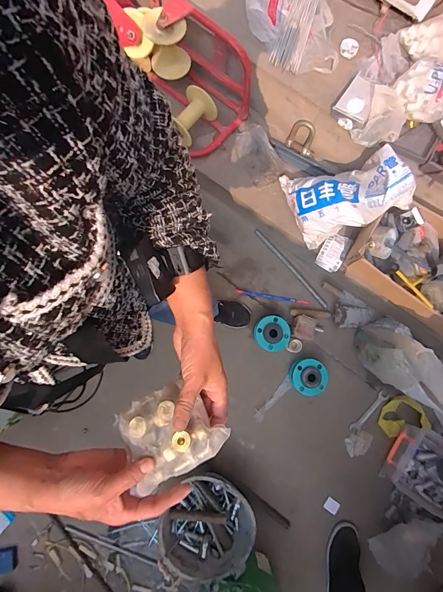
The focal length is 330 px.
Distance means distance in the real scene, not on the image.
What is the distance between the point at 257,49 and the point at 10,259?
1.222 m

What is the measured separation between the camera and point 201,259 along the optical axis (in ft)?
1.308

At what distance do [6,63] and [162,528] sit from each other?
1.340 meters

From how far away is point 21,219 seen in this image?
0.623 ft

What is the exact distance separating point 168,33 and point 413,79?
2.637 feet

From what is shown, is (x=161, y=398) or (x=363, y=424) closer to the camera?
(x=161, y=398)

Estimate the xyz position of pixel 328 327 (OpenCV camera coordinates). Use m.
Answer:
(0.427, 0.118, 1.301)

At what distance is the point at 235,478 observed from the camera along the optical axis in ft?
4.147

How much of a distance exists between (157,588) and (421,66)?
6.327 ft

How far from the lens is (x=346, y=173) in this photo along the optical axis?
1.112 metres

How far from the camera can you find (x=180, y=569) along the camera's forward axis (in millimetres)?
1138

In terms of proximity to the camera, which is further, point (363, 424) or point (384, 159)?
point (363, 424)

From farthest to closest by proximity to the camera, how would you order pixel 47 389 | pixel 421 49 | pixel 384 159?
pixel 421 49, pixel 384 159, pixel 47 389

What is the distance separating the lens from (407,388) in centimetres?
100.4

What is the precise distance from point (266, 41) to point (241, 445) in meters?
1.428

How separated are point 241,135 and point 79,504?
119.2 centimetres

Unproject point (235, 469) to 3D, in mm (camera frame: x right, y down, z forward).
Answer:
(57, 618, 1267)

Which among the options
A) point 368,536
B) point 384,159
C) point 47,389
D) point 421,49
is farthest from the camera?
point 368,536

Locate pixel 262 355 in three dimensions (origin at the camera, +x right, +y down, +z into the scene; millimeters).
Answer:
(162, 224, 1309)

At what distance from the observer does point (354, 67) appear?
100.0 centimetres

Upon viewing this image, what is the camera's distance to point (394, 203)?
942mm

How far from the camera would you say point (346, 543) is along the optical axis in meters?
1.275

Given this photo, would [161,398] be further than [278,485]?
No
